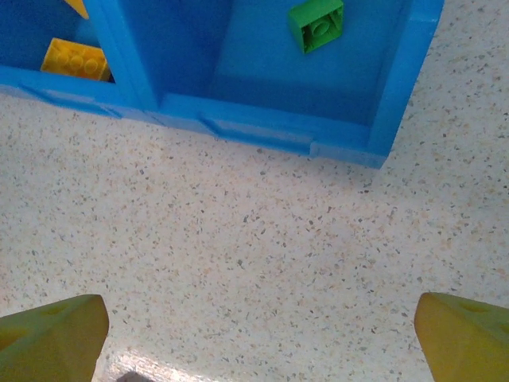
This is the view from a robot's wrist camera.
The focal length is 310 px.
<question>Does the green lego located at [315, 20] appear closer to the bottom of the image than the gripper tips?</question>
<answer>no</answer>
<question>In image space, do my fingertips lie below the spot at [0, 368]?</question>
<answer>no</answer>
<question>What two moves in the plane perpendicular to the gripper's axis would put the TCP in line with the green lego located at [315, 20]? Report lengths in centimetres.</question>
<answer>3.9 cm right / 8.6 cm up</answer>
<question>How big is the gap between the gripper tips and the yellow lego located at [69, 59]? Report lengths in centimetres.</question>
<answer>27.5 cm</answer>
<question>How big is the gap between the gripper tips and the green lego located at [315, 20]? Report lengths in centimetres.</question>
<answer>20.2 cm</answer>
